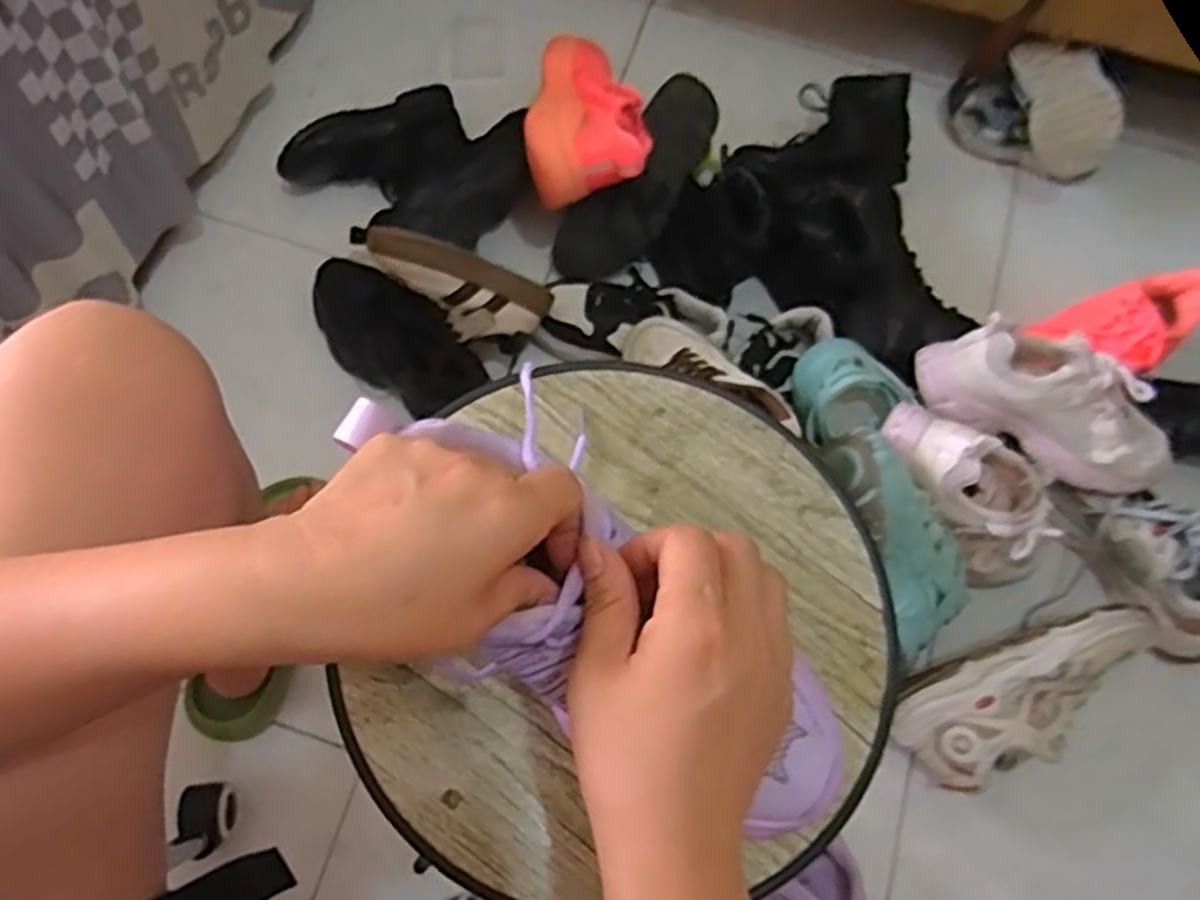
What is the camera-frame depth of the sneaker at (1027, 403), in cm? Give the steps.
Edges: (921, 348), (1156, 480)
True size across the view ≈ 25.0 cm
Size in pixels = √((1156 − 921)² + (480 − 348)²) = 270 px
Focal length ≈ 840 px
Distance = focal length × true size / size in pixels = 840 × 25.0 / 270 = 77.8 cm
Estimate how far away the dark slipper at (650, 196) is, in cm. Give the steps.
Edges: (712, 92), (566, 280)
True size across the view ≈ 25.7 cm
Size in pixels = √((712 − 566)² + (280 − 92)²) = 238 px
Distance = focal length × true size / size in pixels = 840 × 25.7 / 238 = 90.7 cm
